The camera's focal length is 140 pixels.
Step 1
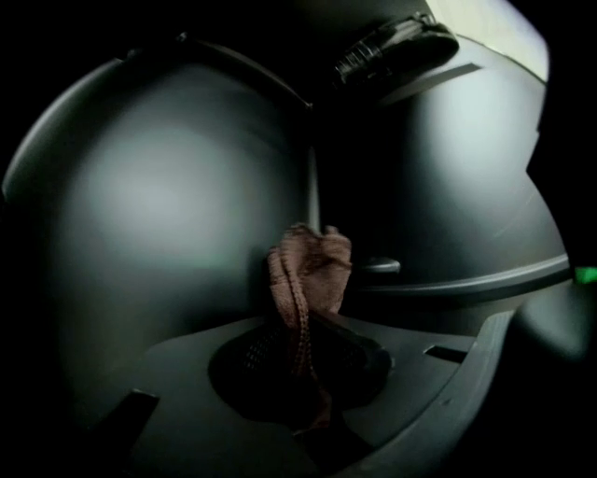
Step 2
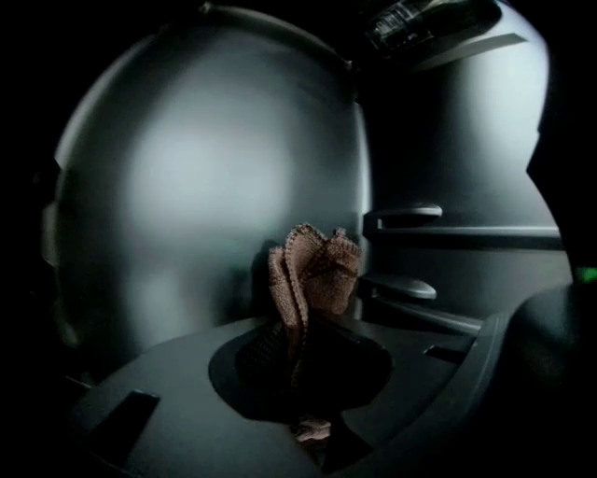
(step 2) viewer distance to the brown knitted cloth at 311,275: 4 in.
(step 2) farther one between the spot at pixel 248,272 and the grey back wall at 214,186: The spot at pixel 248,272.
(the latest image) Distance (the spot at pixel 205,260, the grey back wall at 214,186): 2 in.
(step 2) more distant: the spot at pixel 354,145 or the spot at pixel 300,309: The spot at pixel 354,145.
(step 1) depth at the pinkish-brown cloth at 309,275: 4 in.
